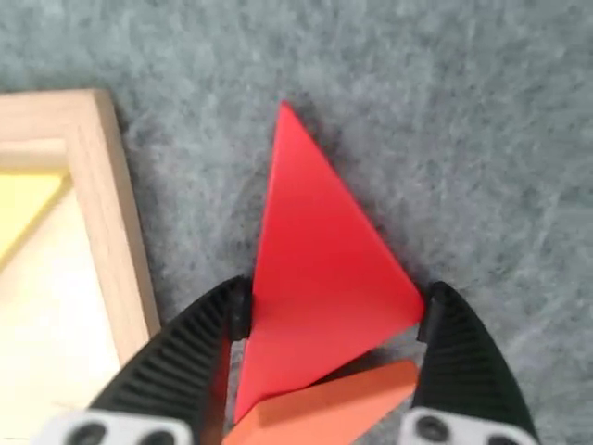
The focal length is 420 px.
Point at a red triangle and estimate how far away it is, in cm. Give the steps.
Position in the image: (334, 294)
Edges: (257, 261), (412, 283)
Span in pixels = √((412 - 257)² + (283 - 261)²) = 157 px
Real span ≈ 4.1 cm
Depth = focal length · real span / span in pixels = 420 · 4.1 / 157 = 11.0 cm
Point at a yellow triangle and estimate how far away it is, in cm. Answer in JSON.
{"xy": [28, 195], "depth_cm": 10.0}
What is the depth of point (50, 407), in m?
0.134
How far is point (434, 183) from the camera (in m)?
0.108
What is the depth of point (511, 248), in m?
0.114
